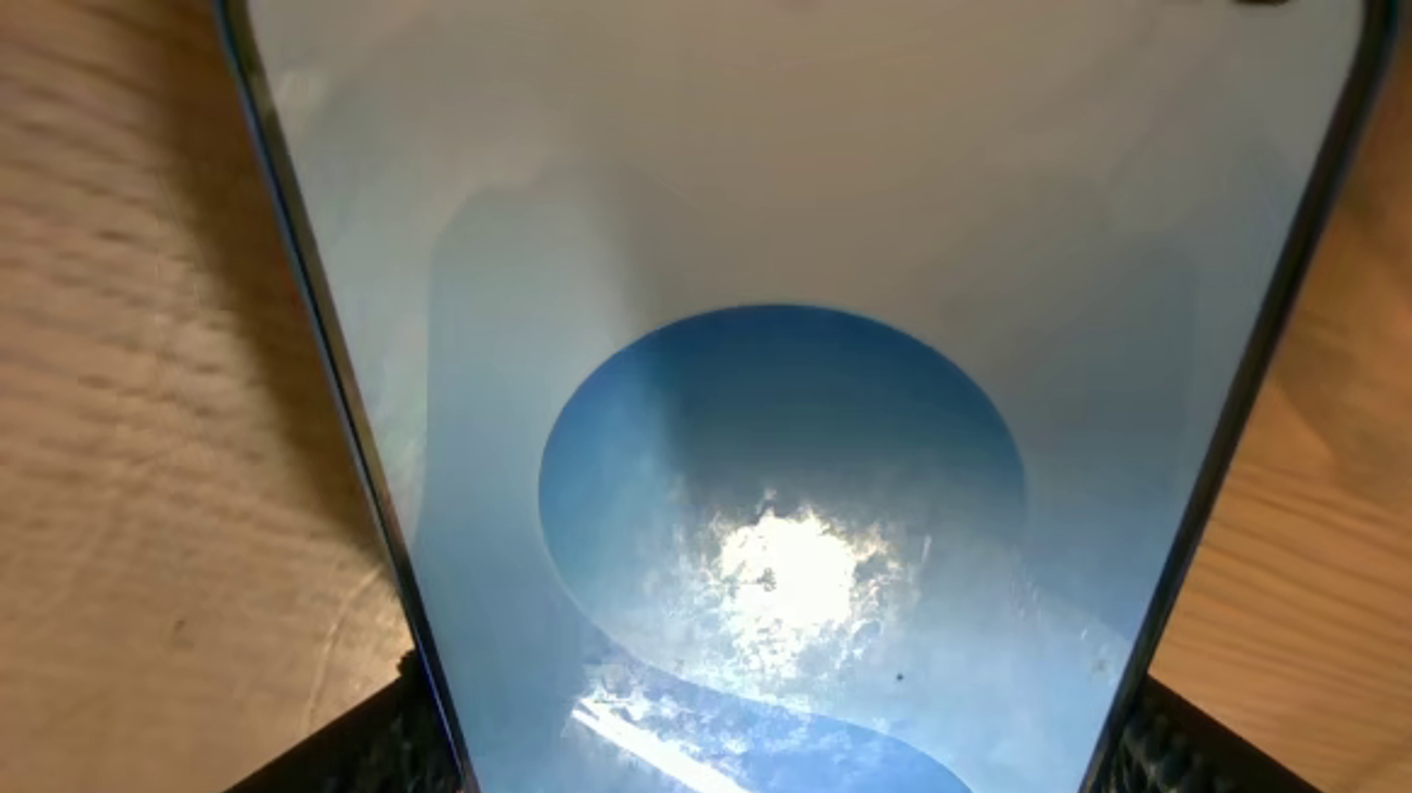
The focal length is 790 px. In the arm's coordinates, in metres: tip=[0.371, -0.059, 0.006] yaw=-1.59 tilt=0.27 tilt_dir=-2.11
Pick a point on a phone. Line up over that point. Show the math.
Phone: pixel (801, 280)
Where the gripper would land: (774, 716)
Gap right in the picture ≈ 0.003 m
Gap up in the picture ≈ 0.054 m
Picture right, in the arm's axes = (cos(yaw), sin(yaw)) = (cos(-1.59), sin(-1.59)) = (-0.019, -1.000)
Picture up, in the arm's axes = (-sin(yaw), cos(yaw)) = (1.000, -0.019)
Move = gap right × picture right + gap up × picture up = 0.003 × (-0.019, -1.000) + 0.054 × (1.000, -0.019) = (0.054, -0.004) m
Goal = tip + move = (0.371, -0.059) + (0.054, -0.004) = (0.425, -0.063) m
Distance to move = √(0.054² + (-0.004)²) = 0.054 m
Lined up already (within 0.02 m)? 0.054 ≥ 0.02, so no
